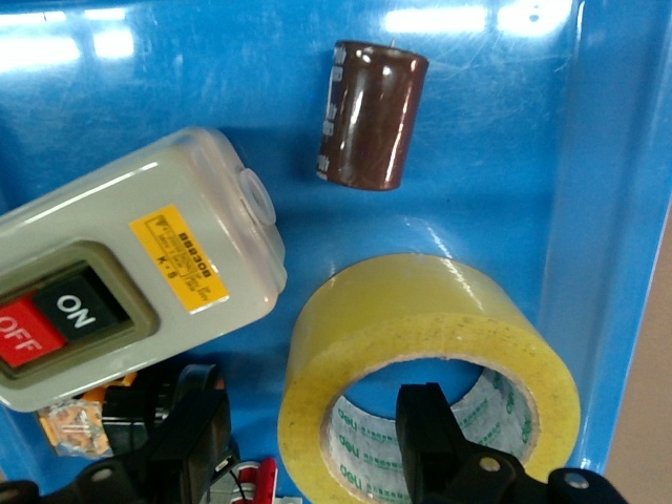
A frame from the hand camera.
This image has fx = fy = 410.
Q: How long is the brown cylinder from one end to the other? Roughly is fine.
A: 43 mm
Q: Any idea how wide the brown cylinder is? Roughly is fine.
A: 28 mm
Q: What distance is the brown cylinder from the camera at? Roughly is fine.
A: 125 mm
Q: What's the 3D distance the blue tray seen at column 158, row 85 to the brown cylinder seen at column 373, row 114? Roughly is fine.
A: 78 mm
